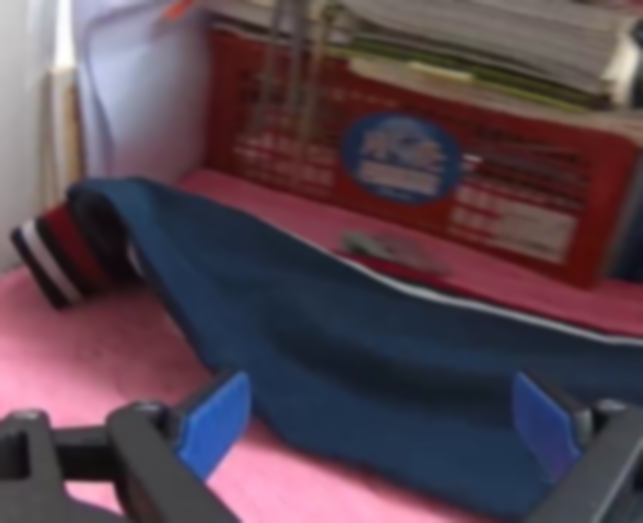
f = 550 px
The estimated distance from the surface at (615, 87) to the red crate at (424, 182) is 0.18 metres.
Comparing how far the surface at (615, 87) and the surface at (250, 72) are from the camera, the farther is the surface at (250, 72).
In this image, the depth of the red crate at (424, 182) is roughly 0.44 metres.
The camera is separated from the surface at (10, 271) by 0.32 metres.
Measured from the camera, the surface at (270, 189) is 0.47 metres away.
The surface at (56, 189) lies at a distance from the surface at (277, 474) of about 0.26 metres.
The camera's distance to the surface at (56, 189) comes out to 0.36 metres.
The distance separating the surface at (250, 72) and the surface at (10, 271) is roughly 0.26 metres.
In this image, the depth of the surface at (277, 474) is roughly 0.22 metres.
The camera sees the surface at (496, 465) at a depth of 0.22 metres.
